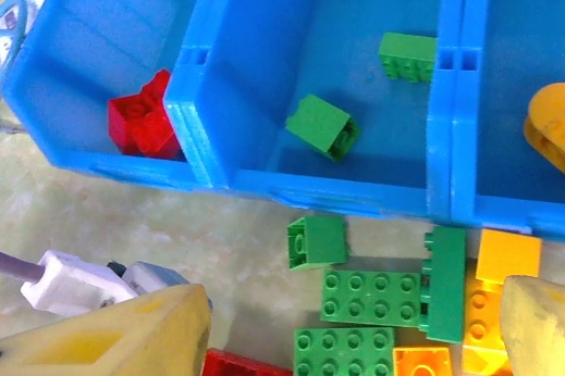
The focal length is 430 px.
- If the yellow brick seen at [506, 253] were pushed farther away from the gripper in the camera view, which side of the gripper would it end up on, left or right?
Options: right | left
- right
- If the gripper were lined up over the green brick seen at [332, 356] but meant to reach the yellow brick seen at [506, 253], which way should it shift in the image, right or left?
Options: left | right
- right
